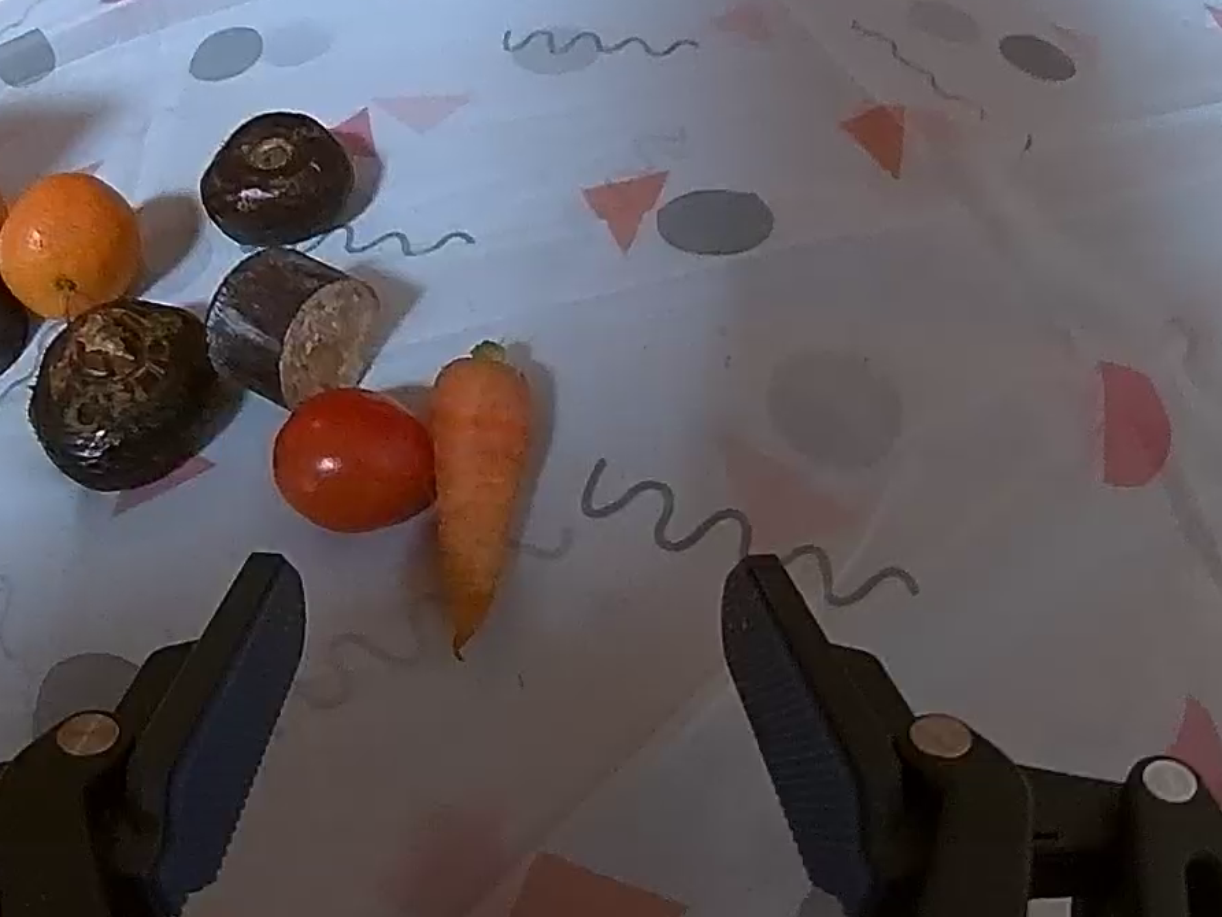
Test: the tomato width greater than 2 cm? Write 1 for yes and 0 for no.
1

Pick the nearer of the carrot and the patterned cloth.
carrot

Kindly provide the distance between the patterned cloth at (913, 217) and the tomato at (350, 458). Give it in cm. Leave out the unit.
15.8

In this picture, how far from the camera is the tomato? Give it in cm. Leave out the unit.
15.6

